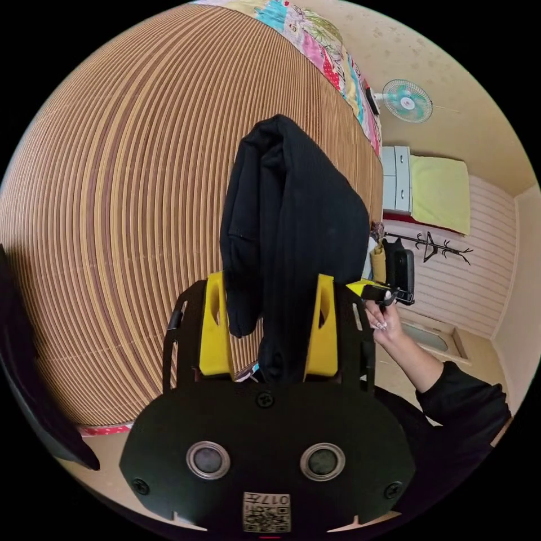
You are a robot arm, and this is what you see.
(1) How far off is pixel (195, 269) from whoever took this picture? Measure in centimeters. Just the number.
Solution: 21.4
